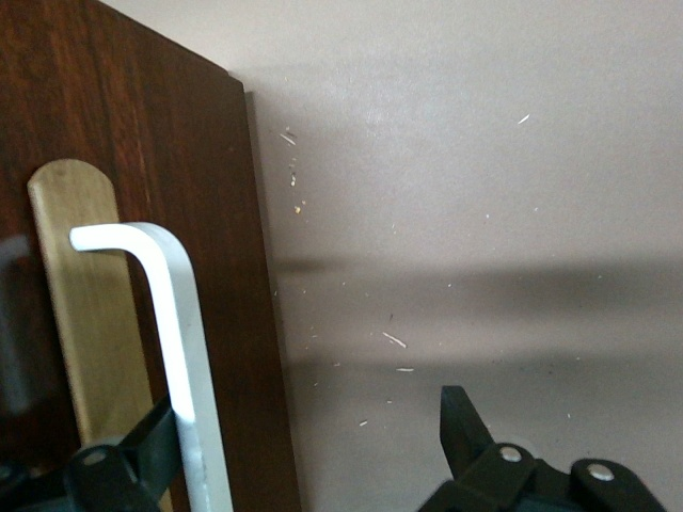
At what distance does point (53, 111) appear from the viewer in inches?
5.17

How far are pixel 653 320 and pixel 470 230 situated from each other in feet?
0.366

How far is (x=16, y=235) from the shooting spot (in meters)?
0.117

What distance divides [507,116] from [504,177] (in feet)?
0.109

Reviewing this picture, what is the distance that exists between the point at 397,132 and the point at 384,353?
14.0cm

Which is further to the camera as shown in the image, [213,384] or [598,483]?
[213,384]

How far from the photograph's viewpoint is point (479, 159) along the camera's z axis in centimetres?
23.7

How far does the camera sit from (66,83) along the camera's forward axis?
13.7 cm

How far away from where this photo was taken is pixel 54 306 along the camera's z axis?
123 mm

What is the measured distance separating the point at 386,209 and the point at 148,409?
0.552ft

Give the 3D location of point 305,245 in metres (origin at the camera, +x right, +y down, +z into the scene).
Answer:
(-0.026, -0.010, 0.275)

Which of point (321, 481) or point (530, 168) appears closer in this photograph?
point (530, 168)

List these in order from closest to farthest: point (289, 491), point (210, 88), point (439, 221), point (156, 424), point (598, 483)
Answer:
point (598, 483) → point (156, 424) → point (210, 88) → point (439, 221) → point (289, 491)

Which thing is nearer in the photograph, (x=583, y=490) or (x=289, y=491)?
(x=583, y=490)

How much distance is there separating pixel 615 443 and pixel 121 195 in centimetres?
29.4

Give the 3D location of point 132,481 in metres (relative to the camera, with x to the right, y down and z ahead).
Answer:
(-0.049, 0.051, 0.094)

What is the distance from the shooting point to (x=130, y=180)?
0.530ft

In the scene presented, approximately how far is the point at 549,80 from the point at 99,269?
9.11 inches

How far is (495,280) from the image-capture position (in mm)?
247

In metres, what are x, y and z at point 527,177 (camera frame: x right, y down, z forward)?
(0.103, -0.047, 0.232)

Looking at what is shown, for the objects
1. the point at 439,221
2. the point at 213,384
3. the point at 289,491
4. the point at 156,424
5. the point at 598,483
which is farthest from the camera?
the point at 289,491

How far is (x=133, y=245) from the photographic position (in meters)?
0.122

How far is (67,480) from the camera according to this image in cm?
9.7
